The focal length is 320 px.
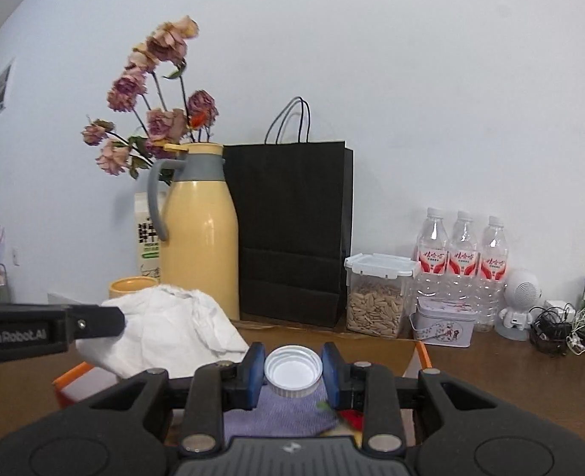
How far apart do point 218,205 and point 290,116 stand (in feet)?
0.956

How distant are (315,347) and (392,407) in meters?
0.322

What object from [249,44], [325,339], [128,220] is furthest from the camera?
[128,220]

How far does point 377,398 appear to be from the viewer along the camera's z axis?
0.071 metres

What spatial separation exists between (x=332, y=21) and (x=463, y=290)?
0.638 meters

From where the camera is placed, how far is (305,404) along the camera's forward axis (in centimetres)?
24.4

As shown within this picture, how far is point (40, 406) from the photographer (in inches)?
9.75

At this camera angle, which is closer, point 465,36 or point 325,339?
point 325,339

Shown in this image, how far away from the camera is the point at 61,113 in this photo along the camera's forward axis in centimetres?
93.3

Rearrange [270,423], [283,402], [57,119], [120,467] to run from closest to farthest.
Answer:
1. [120,467]
2. [270,423]
3. [283,402]
4. [57,119]

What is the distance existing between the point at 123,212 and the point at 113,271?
20.1cm

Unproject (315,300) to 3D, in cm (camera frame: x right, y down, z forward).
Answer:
(4.2, 11.3, 56.4)

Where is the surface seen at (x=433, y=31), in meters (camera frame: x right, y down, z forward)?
(0.301, -0.460, 0.533)

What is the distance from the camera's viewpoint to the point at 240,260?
61.5 centimetres

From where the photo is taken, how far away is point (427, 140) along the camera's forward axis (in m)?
0.575

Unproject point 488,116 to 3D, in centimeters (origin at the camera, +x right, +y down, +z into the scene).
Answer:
(39.4, -26.0, 52.5)

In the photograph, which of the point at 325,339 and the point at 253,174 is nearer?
the point at 325,339

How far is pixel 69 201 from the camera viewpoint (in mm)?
947

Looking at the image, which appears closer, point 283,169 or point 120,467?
point 120,467

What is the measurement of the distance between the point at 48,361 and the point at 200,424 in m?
0.475

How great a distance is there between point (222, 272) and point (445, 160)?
473mm

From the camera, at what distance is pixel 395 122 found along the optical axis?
59.2cm

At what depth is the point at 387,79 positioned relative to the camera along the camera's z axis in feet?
1.918
